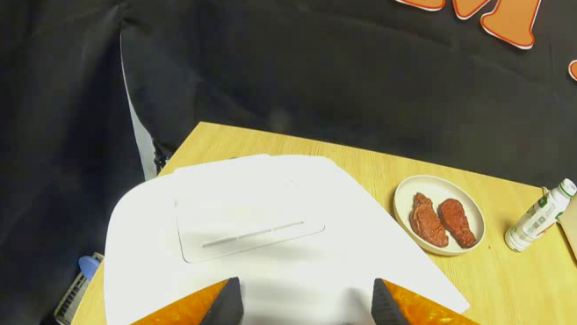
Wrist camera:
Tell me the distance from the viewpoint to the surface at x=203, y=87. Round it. 74 centimetres
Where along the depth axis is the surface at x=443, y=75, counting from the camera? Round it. 54 centimetres
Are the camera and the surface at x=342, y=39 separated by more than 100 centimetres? no
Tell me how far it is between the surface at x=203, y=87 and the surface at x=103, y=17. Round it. 41 centimetres
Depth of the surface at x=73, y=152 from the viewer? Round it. 63 centimetres
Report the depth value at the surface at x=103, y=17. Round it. 56 centimetres
